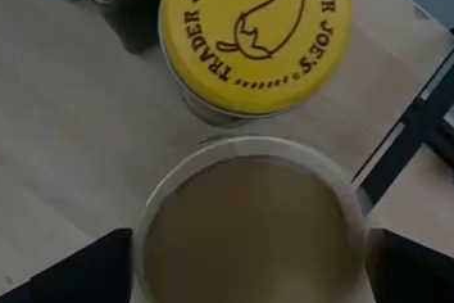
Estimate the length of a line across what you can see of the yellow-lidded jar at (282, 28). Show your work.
Physical span ≈ 4.7 cm
Opposite edges: (158, 28), (350, 28)
Span in the image = 350 − 158 = 192 px
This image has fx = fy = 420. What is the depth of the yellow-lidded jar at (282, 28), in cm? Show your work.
Depth = focal length × physical span ÷ span in the image = 420 × 4.7 ÷ 192 = 10.3 cm
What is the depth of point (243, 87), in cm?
10.3
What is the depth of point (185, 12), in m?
0.102
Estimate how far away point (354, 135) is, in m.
0.213
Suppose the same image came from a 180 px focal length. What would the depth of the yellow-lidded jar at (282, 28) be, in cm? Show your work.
Depth = focal length × physical span ÷ span in the image = 180 × 4.7 ÷ 192 = 4.4 cm
